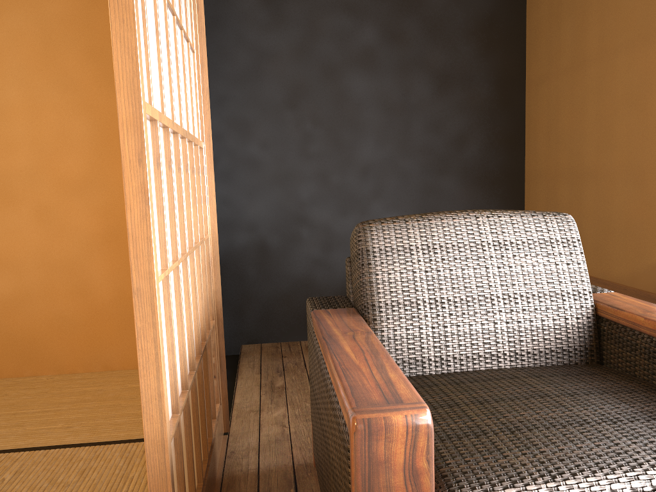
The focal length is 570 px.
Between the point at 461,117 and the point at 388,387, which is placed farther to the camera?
the point at 461,117

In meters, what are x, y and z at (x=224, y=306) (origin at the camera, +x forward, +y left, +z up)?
(3.08, 0.56, -0.27)

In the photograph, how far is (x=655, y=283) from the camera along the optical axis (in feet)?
7.04

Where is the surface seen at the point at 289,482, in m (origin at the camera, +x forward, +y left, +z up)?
(1.66, 0.11, -0.66)

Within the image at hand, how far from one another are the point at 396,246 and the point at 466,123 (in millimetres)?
1859

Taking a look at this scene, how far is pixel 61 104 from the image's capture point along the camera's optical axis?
2574mm

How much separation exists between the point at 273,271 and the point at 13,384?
134 cm

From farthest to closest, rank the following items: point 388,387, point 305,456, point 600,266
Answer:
point 600,266 > point 305,456 > point 388,387

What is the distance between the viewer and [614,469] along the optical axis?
34.6 inches

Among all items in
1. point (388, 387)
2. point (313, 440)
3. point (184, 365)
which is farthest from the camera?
point (313, 440)

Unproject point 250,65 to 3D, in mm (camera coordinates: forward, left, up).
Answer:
(2935, 402, 994)

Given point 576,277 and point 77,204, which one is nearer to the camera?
point 576,277

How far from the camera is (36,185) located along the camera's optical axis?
103 inches

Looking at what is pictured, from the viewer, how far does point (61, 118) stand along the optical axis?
8.47ft

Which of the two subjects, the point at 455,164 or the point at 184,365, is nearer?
the point at 184,365

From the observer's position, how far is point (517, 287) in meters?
1.46

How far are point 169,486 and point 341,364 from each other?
37cm

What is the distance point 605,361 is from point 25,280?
8.01 feet

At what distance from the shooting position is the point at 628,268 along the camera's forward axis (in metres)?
2.30

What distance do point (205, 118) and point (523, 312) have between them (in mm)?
1163

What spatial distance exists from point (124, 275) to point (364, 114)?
1.48 metres

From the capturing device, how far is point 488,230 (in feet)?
4.95

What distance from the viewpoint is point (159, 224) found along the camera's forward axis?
3.56 feet
